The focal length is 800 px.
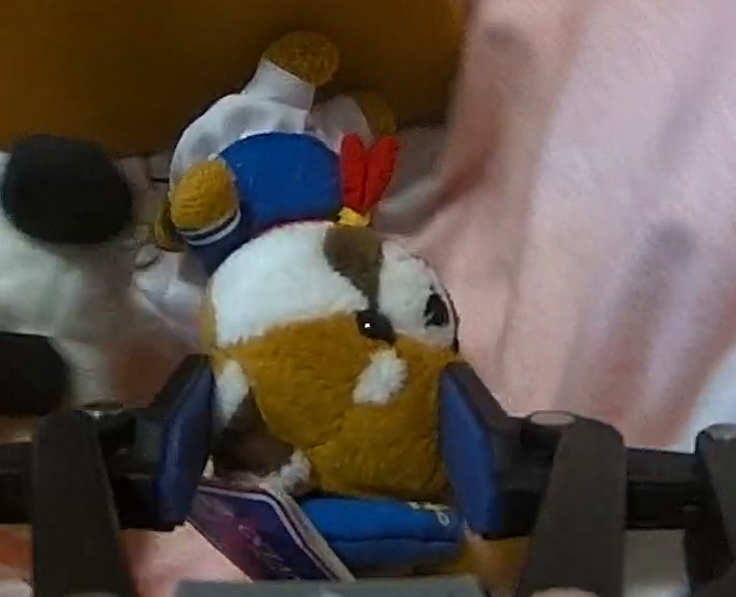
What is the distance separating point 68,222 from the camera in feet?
0.579

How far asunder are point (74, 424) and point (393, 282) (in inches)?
2.61

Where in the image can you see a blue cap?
[280, 163]

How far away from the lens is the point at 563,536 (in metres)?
0.073

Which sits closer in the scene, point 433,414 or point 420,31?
point 433,414

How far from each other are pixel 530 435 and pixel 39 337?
0.118 meters

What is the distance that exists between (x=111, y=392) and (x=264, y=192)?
0.062 m

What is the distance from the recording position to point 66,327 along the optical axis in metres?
0.179

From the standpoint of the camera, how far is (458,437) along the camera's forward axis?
11.1 cm

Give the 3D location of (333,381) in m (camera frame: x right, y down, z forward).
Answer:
(-0.005, 0.014, 0.131)

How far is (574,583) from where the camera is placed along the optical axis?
66 millimetres

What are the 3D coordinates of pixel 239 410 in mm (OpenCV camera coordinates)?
(-21, 18, 130)

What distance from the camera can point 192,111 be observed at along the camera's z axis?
0.228 metres

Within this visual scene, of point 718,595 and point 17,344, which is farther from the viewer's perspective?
point 17,344

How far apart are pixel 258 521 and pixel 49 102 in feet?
0.519

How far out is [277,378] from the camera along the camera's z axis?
0.131 meters

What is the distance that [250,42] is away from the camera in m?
0.200

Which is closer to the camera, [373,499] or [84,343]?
[373,499]
